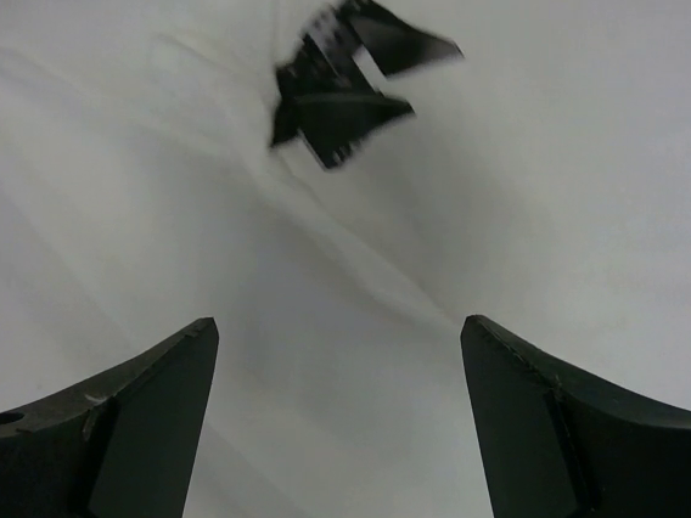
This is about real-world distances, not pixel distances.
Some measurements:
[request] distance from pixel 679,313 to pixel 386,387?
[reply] Looks like 127 millimeters.
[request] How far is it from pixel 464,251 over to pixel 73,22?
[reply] That's roughly 220 millimeters.
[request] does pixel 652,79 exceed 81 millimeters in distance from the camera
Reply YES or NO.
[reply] YES
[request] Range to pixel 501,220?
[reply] Pixel 501,220 sits about 207 millimeters away.
